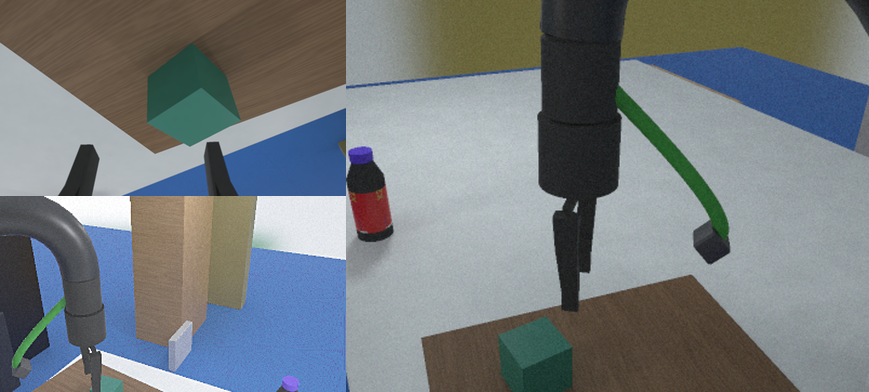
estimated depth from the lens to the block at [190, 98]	161 millimetres.
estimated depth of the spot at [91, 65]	200 millimetres.
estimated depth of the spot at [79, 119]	257 millimetres.
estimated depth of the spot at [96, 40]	183 millimetres.
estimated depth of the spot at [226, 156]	2234 millimetres.
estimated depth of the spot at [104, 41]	184 millimetres.
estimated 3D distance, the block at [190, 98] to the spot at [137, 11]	74 millimetres.
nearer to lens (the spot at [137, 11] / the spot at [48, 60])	The spot at [137, 11].
